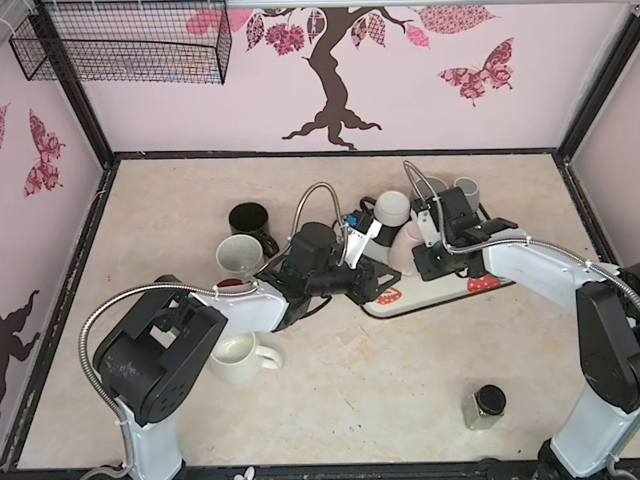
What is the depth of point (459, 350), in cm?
92.0
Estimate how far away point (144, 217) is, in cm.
110.8
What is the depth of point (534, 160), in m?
1.22
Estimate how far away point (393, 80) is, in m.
1.14
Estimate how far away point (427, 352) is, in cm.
91.4
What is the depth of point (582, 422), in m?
0.59
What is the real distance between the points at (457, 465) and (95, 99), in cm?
105.2
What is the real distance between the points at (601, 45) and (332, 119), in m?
0.62
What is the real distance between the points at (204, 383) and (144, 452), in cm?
30.5
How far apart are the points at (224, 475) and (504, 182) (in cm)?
87.6
